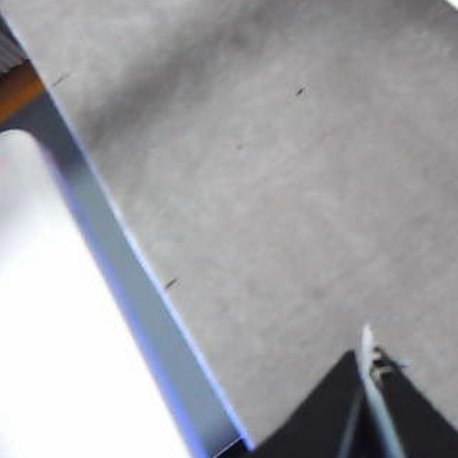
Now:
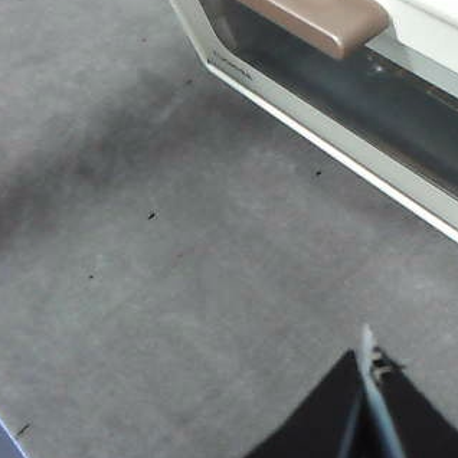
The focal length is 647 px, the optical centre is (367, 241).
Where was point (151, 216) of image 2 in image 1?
[300, 92]
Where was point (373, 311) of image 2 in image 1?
out of view
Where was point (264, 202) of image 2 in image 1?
[414, 85]
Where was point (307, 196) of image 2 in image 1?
out of view
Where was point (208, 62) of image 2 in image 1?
out of view
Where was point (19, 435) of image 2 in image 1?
[167, 288]
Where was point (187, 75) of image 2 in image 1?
out of view
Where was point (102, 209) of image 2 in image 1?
[253, 81]
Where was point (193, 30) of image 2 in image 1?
out of view
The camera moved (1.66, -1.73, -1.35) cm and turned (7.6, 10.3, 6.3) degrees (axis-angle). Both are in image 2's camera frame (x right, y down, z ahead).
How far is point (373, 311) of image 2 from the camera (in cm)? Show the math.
Same point in image 1: out of view, so can't triangulate
Depth by eye ≈ 40.0 cm
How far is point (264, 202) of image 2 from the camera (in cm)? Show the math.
Same point in image 1: (414, 85)
Lens distortion: small
Without the rotation = (414, 85) rotated by (-7.6, -10.3, -6.3) degrees = (285, 175)
Disparity in y = 175 - 202 = -27 px
Pixels from centre = 175 - 241 = -66 px
Depth = (focal length * move down - pixels from centre * move ahead) / disparity = (647 * (-1.73) - (-66) * (-1.35)) / (-27) = (-1119.31 - 89.1) / (-27) = -1208.41 / (-27) = 44.8 cm
